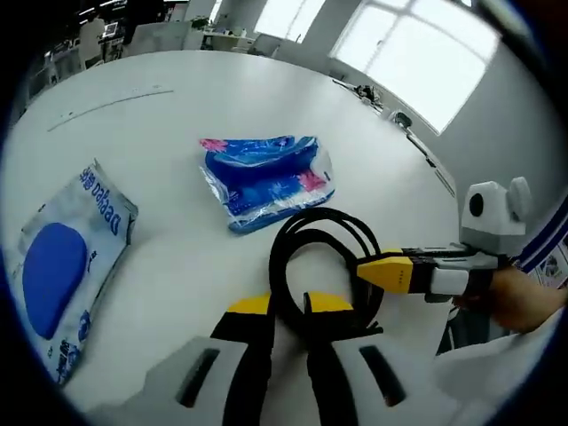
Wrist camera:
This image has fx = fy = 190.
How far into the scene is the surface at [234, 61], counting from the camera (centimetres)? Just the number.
50.1
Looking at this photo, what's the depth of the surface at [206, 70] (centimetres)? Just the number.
35.7
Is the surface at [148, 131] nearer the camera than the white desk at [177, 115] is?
yes
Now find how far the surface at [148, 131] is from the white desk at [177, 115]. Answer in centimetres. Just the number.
5.4
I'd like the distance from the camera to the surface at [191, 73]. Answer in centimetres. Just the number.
31.9
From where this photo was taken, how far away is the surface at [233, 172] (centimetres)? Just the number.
14.9
